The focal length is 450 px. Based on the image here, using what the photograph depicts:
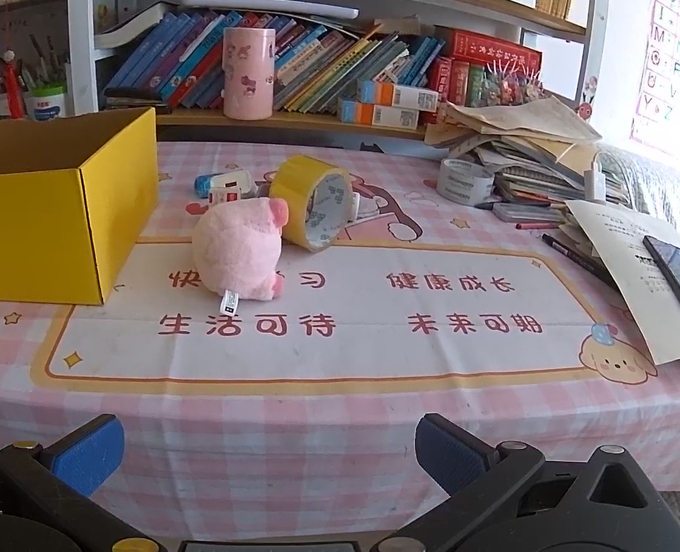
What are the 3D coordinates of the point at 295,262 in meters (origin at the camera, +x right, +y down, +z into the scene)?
(-0.041, -0.013, 0.419)

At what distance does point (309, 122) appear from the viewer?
76.3 centimetres

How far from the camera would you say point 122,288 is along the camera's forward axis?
0.35m

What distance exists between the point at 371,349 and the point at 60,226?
24.6cm

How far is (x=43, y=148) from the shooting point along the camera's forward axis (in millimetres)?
431

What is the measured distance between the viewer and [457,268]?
0.46 m

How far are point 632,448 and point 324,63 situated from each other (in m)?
0.75

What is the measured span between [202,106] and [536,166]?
1.908ft

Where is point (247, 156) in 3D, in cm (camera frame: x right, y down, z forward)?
(-13.7, -18.5, 66.9)

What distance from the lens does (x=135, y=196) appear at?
40.0cm

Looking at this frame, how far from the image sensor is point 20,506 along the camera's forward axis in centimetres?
6.1

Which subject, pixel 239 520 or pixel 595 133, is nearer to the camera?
pixel 239 520

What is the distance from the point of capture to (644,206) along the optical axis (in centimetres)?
95.2

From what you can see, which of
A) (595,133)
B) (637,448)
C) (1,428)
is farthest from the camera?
(595,133)

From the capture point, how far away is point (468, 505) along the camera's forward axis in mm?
67

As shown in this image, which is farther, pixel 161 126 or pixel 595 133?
pixel 161 126

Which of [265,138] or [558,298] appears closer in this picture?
[558,298]

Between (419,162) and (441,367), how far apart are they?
512mm

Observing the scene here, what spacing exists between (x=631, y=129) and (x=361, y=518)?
137.0 centimetres

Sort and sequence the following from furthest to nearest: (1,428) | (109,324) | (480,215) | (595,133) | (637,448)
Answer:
1. (595,133)
2. (480,215)
3. (637,448)
4. (109,324)
5. (1,428)

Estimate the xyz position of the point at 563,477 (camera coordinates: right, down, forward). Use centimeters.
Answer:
(4.8, 4.0, 7.9)

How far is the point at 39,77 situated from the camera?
718mm

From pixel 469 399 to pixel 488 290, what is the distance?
0.510ft
